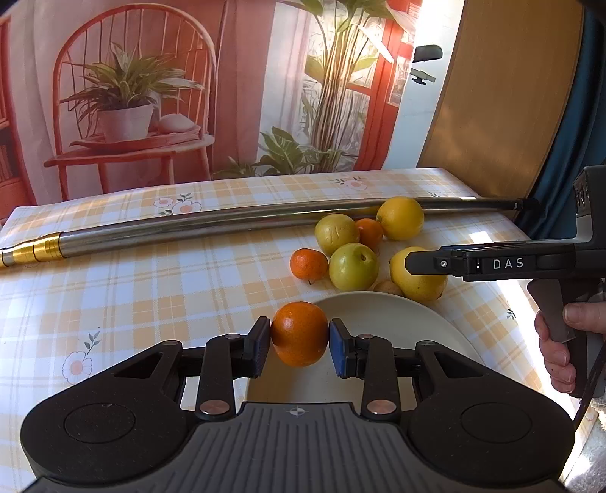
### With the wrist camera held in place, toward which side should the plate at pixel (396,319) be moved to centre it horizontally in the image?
Left.

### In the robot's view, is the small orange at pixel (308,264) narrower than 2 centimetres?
No.

